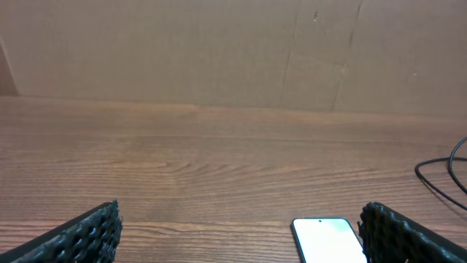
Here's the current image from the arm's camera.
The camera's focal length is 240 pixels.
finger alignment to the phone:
right 0.109m and down 0.165m
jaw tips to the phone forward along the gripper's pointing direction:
0.122m
